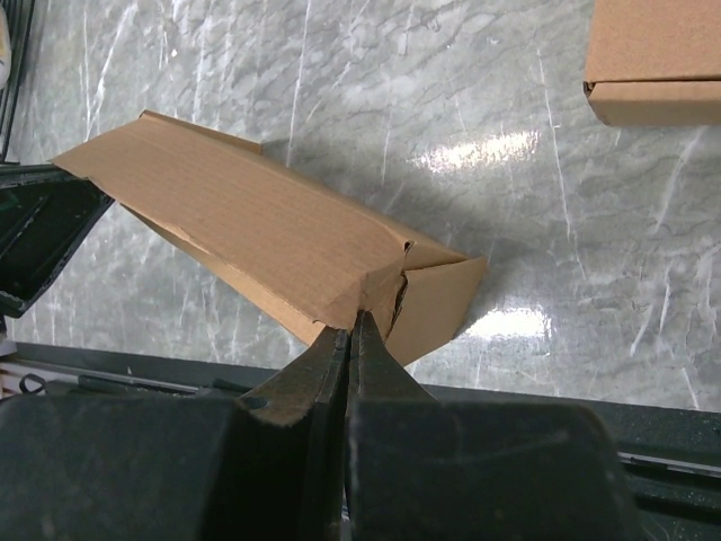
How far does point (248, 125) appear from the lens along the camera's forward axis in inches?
12.42

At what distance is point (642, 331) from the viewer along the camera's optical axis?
0.194 metres

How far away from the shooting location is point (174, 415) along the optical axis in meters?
0.033

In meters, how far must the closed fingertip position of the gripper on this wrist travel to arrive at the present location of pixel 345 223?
0.039

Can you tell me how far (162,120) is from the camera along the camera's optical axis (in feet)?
0.777

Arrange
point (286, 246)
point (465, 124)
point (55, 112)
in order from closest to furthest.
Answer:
point (286, 246) < point (465, 124) < point (55, 112)

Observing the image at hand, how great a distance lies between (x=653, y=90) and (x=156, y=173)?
0.634ft

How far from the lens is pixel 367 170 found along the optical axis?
0.264 metres

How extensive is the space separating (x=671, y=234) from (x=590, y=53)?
91 mm

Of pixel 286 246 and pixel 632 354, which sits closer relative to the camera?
pixel 286 246

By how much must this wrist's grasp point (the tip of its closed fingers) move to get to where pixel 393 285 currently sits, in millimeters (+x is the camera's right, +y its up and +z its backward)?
(14, 12, -10)

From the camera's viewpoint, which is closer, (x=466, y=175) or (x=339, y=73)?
(x=466, y=175)

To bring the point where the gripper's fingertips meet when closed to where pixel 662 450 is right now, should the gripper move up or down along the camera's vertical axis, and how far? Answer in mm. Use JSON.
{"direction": "down", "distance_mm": 64}

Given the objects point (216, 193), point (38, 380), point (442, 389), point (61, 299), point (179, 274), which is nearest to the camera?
point (216, 193)

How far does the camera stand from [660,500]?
0.192 m

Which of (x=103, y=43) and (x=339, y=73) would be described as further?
(x=103, y=43)

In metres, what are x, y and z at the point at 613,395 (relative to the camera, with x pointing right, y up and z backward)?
(0.114, -0.059, -0.204)

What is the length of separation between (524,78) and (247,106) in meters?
0.193

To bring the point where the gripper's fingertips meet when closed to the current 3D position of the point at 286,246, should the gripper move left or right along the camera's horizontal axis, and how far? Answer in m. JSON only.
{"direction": "left", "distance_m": 0.024}

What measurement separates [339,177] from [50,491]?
0.256 meters

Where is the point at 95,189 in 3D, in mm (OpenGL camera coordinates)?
(-143, 41, -229)

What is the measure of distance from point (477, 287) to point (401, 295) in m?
0.083

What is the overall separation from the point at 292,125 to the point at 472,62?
0.125 m

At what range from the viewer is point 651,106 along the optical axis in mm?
140

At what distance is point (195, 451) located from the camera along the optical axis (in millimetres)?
31

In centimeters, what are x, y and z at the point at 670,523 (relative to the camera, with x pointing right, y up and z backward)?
(13.0, -11.0, -18.9)

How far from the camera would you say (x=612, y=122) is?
17.9cm
